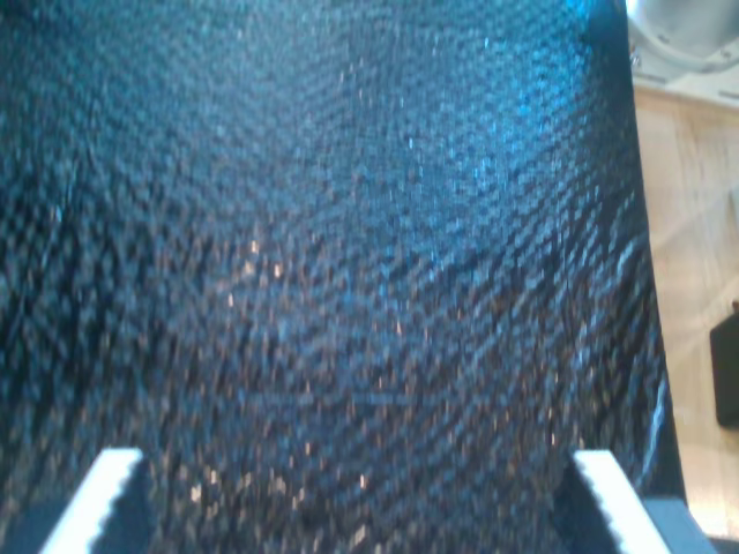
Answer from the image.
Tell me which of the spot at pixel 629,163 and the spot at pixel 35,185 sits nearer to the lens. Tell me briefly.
The spot at pixel 35,185 sits closer.
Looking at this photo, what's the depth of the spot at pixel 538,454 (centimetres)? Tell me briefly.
Estimated at 30.4 cm.
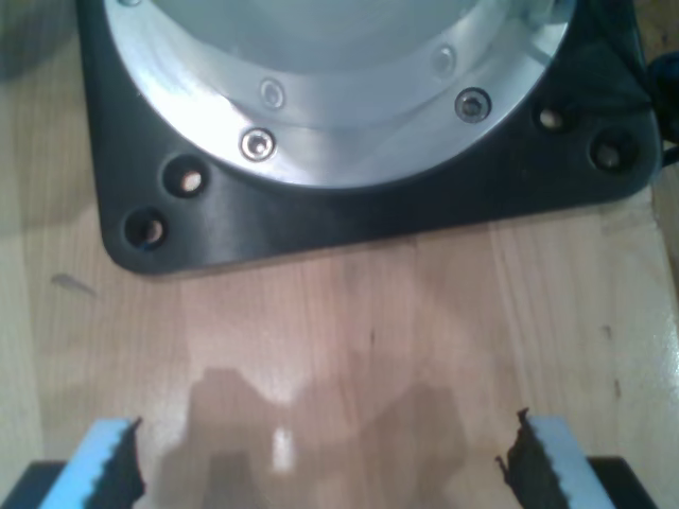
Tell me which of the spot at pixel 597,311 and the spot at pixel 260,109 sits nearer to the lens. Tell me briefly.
The spot at pixel 260,109 sits closer.
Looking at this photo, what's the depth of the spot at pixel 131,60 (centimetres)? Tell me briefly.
Estimated at 16.3 cm.
